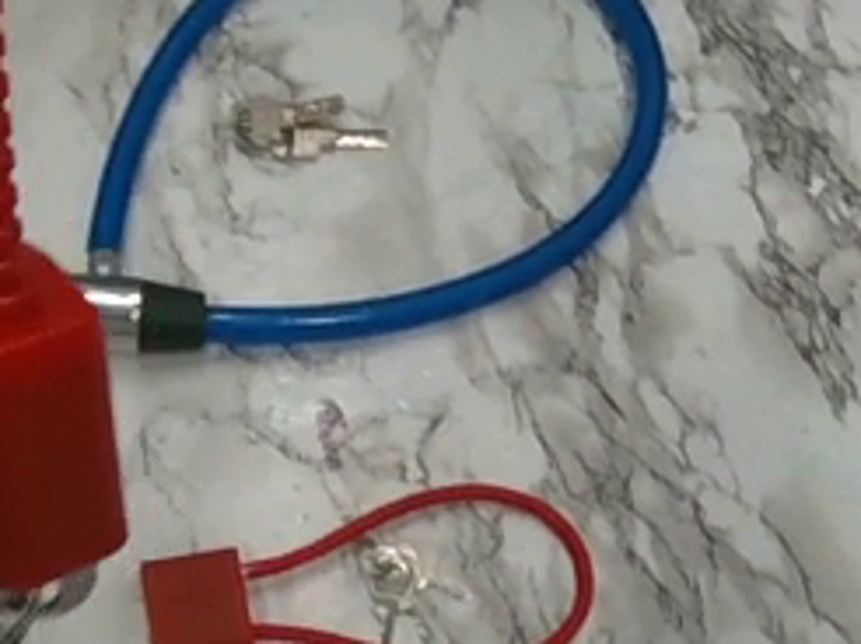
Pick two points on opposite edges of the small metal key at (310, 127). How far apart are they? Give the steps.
True size ≈ 4.4 cm
Edge pixels: (236, 131), (358, 126)
Apparent size = √((358 - 236)² + (131 - 126)²) = 122 px
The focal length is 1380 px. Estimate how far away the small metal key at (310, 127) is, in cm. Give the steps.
Distance = focal length · true size / apparent size = 1380 · 4.4 / 122 = 49.8 cm
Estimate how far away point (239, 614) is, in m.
0.411
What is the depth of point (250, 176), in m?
0.488
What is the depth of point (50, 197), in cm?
48.4
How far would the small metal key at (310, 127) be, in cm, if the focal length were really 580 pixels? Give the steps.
Distance = focal length · true size / apparent size = 580 · 4.4 / 122 = 20.9 cm
